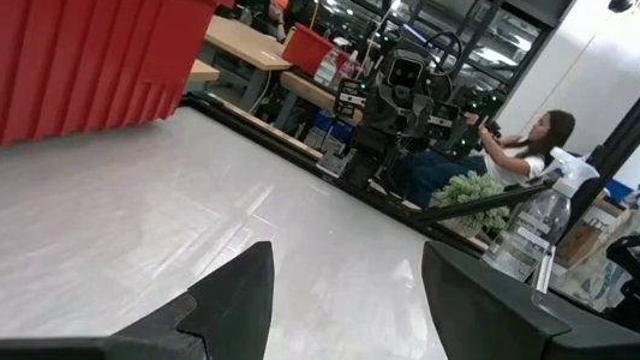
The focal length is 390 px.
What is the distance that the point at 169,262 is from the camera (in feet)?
1.162

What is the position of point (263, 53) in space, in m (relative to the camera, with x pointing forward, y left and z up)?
(2.239, 0.324, 0.723)

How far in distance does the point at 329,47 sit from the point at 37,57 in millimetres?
2325

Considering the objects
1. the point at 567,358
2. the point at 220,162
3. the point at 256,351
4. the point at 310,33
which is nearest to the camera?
the point at 567,358

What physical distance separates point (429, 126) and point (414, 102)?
0.043m

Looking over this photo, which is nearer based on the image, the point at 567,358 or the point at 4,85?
the point at 567,358

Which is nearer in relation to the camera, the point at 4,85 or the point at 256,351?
the point at 256,351

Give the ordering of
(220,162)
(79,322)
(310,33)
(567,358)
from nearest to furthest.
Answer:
(567,358)
(79,322)
(220,162)
(310,33)

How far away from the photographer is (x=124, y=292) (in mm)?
296

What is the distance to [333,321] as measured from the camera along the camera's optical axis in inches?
15.54

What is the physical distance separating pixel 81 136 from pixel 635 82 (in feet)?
15.406

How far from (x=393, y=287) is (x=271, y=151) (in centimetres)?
40.4

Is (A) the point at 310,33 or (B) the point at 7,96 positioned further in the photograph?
(A) the point at 310,33

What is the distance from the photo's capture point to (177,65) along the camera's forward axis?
51.5 cm

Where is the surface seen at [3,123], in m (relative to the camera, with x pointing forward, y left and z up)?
(0.329, 0.275, 0.049)

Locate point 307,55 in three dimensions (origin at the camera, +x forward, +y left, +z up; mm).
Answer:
(2500, 78, 790)

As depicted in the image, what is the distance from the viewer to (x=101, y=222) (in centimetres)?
35.7

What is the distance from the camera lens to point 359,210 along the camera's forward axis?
0.745m

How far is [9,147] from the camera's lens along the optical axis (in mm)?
393

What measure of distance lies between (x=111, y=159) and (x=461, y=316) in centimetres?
48.7

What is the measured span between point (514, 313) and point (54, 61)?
0.404 m

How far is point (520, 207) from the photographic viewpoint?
0.728 metres

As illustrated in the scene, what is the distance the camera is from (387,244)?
65.6 centimetres
